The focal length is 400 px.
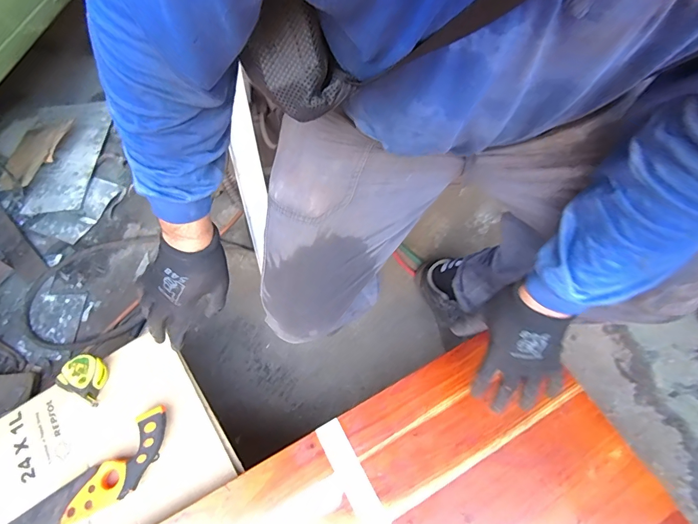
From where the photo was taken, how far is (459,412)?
668 millimetres

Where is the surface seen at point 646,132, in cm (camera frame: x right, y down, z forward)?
(25.2, -11.1, 37.6)

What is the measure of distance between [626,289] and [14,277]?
1343mm

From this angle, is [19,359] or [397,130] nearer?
[397,130]

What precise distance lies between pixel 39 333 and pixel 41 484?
535 mm

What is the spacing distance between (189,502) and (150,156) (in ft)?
1.628

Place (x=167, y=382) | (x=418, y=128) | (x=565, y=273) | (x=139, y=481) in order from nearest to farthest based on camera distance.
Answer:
(x=418, y=128) → (x=565, y=273) → (x=139, y=481) → (x=167, y=382)

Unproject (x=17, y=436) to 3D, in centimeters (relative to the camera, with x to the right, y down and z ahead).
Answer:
(-54.2, 28.5, 60.7)

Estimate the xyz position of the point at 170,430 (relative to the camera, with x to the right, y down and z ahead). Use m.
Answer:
(-0.289, 0.272, 0.626)

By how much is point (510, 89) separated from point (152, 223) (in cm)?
110.5

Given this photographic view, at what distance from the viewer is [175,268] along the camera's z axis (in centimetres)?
48.0

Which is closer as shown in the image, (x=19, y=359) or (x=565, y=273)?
(x=565, y=273)

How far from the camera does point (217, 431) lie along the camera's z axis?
639 millimetres

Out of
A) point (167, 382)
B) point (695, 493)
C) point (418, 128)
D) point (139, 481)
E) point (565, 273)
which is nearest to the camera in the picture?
point (418, 128)

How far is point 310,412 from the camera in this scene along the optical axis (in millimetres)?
915

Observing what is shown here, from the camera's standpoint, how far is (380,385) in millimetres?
965

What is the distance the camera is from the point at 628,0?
23.6 centimetres

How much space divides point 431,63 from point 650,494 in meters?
0.716

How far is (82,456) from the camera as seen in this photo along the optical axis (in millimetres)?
594

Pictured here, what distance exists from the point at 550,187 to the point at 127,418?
0.703 meters

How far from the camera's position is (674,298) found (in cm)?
55.8

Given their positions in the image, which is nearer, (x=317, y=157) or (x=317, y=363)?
(x=317, y=157)

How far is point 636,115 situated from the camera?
39.3 centimetres
